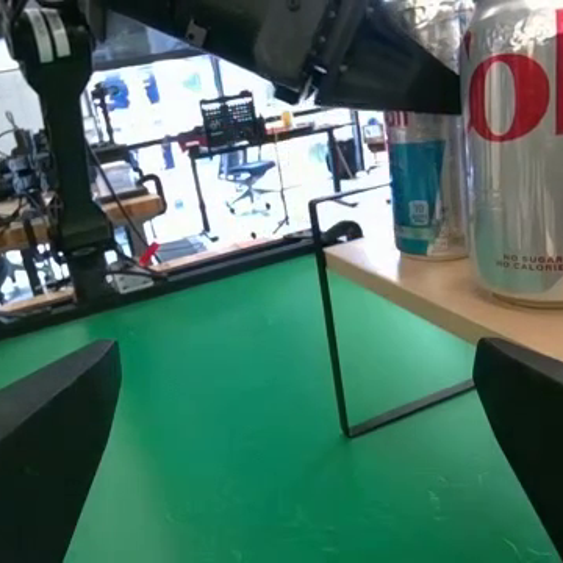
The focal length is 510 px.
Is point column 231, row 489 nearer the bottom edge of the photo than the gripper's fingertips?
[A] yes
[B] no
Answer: A
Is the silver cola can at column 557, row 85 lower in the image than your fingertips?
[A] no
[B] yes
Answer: A
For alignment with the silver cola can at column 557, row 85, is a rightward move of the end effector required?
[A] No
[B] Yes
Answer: B
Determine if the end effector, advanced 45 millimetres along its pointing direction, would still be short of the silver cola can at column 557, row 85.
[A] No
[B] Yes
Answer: B
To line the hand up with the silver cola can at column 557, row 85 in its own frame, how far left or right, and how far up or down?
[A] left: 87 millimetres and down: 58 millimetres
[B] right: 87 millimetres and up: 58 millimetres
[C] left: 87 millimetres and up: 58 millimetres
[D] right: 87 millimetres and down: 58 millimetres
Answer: B
